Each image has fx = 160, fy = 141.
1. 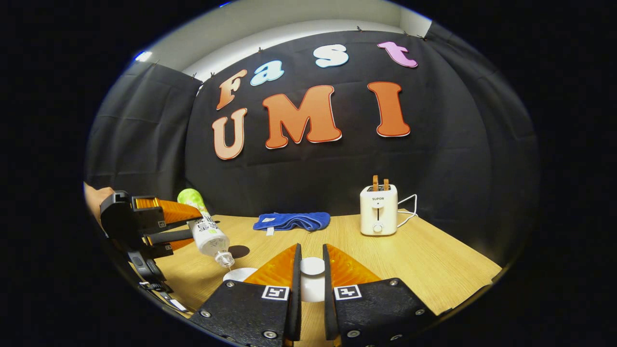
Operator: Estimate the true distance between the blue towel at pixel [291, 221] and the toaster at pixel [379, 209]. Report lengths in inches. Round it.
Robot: I'd say 14 inches.
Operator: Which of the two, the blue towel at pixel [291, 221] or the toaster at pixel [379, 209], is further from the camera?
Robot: The farther one is the blue towel.
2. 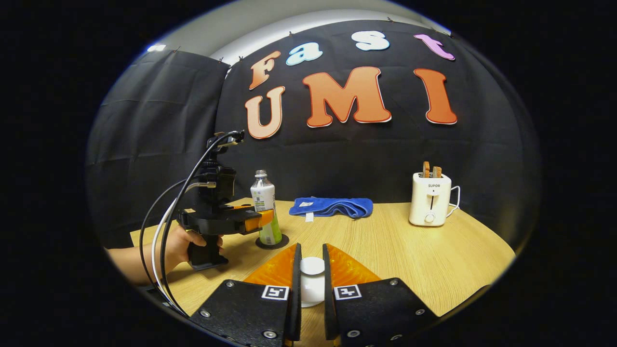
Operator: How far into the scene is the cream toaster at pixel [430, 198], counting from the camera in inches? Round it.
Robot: Somewhere near 12 inches.
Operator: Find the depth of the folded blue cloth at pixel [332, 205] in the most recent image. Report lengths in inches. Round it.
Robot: 22 inches.
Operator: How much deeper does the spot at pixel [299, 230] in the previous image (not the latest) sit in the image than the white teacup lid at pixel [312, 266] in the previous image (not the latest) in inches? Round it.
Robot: 18 inches.
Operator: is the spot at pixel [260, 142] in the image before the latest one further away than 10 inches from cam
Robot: Yes.
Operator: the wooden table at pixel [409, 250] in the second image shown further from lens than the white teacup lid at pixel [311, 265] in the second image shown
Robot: Yes.
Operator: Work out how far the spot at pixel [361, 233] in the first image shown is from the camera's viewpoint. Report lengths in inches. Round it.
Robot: Looks like 18 inches.
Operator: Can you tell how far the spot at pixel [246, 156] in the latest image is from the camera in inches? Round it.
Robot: Roughly 33 inches.
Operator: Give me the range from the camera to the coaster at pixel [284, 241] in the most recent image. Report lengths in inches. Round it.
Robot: Depth: 15 inches.
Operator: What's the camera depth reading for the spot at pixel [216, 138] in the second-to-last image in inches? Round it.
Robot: Maybe 32 inches.
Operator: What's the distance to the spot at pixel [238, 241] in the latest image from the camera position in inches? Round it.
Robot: I'd say 15 inches.
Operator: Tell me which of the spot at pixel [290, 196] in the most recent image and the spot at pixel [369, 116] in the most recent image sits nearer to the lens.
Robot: I'd say the spot at pixel [369, 116] in the most recent image.
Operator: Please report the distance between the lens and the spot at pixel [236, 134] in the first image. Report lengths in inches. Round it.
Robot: I'd say 30 inches.
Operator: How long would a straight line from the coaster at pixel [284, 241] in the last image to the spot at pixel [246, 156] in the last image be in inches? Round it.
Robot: Best guess: 26 inches.
